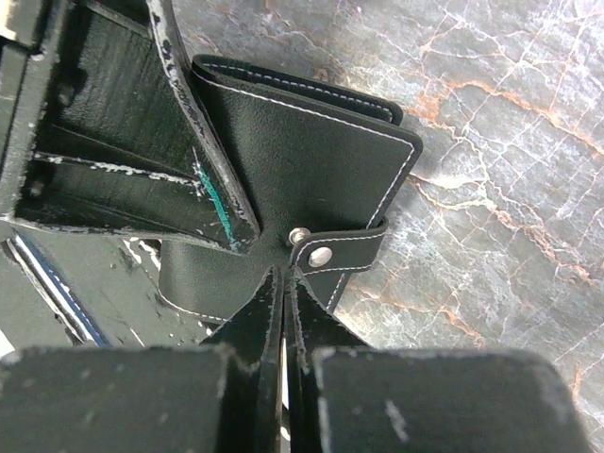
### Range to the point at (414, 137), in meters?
Approximately 0.13 meters

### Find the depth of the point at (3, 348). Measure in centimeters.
Approximately 24 centimeters

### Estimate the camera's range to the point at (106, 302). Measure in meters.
Approximately 0.22 meters

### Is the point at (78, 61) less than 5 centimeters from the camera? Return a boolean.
False

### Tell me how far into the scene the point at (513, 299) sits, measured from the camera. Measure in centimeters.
Approximately 17 centimeters

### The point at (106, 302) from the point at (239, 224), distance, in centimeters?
Approximately 12 centimeters

